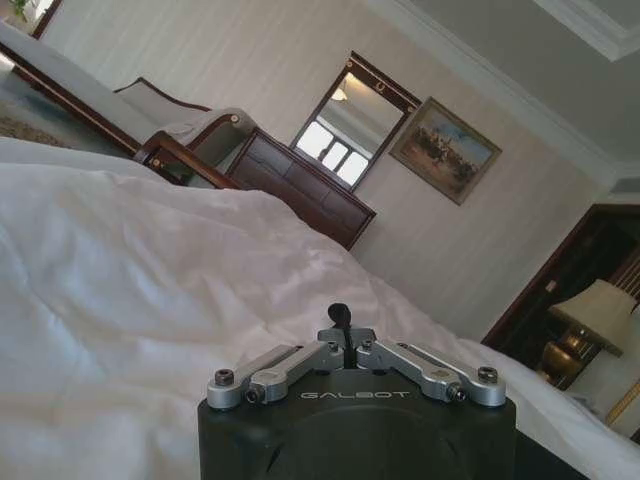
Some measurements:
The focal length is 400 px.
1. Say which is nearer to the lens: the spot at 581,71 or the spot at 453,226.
spot at 581,71
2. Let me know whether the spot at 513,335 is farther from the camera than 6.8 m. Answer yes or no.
No
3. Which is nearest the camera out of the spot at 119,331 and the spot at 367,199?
spot at 119,331
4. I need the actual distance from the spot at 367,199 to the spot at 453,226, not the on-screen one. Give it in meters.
0.81
